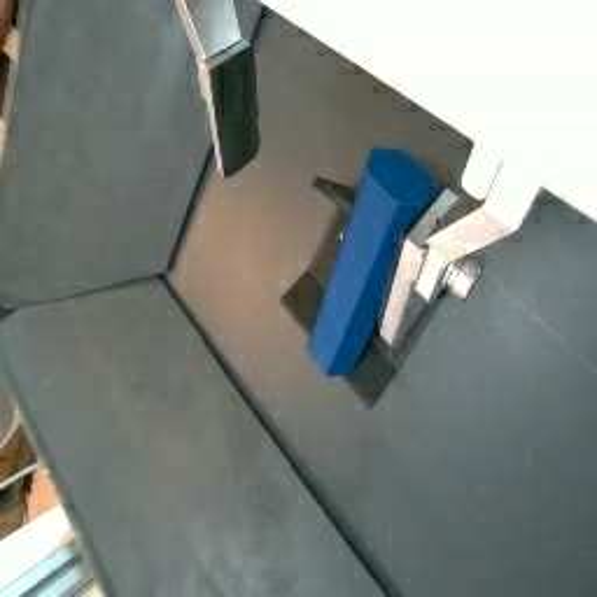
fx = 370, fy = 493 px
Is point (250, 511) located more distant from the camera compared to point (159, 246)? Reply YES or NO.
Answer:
NO
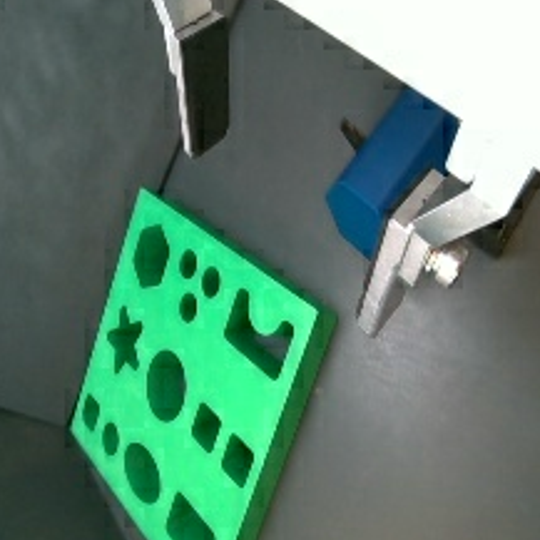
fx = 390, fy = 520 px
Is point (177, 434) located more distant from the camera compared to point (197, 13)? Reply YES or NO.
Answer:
YES
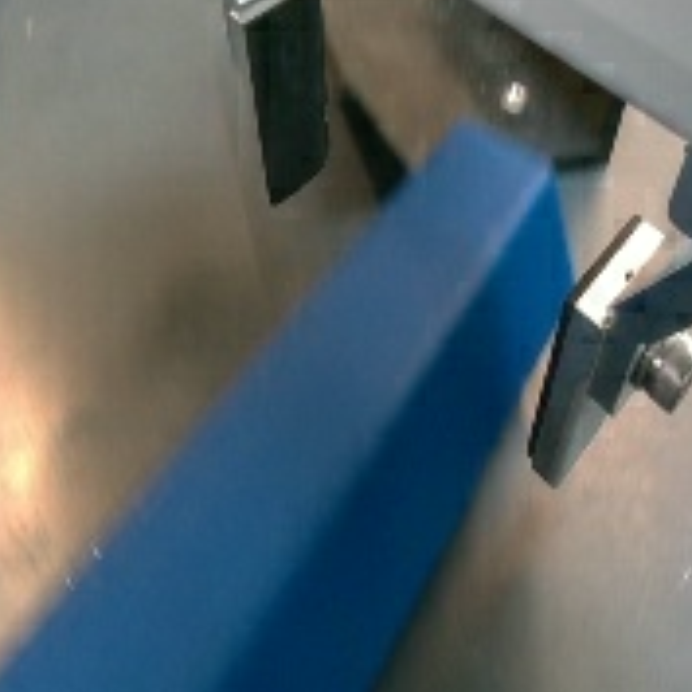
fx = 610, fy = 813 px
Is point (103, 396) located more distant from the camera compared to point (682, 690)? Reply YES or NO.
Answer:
YES
